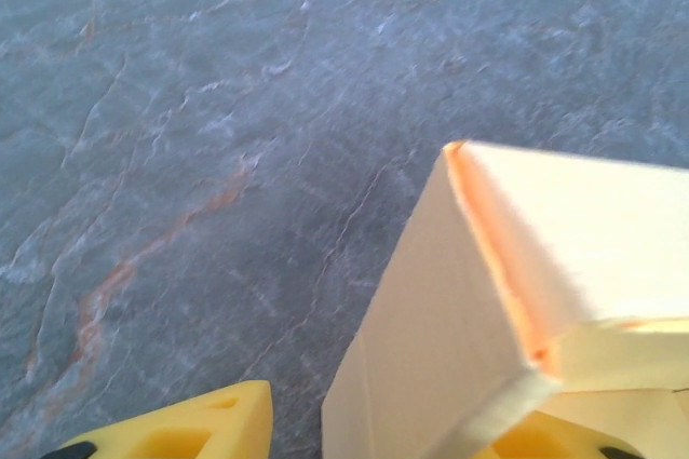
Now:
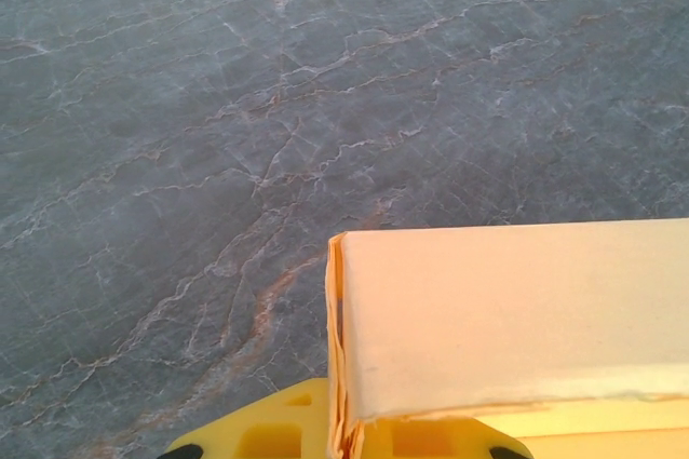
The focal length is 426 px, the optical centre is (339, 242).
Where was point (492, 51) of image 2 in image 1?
out of view
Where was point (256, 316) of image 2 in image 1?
[80, 331]
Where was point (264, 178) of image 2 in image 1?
[78, 140]
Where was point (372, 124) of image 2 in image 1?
[226, 60]
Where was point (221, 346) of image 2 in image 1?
[28, 381]
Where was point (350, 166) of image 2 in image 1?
[201, 116]
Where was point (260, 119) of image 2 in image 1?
[67, 57]
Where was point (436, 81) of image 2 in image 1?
[306, 4]
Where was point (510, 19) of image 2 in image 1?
out of view
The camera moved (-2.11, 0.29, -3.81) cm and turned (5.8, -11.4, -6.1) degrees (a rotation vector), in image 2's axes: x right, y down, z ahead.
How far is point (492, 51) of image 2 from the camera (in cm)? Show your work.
In image 1: out of view, so can't triangulate
Depth: about 26.9 cm
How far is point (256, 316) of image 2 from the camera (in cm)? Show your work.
In image 1: (80, 331)
Lens distortion: small
With the camera's turn undone = (80, 331) rotated by (-5.8, 11.4, 6.1) degrees = (171, 344)
Shift in x = 171 - 256 = -85 px
Pixels from centre = 171 - 339 = -168 px
Depth = (focal length * move right - pixels from centre * move ahead) / shift = (426 * (-2.11) - (-168) * (-3.81)) / (-85) = (-898.86 - 640.08) / (-85) = -1538.94 / (-85) = 18.1 cm
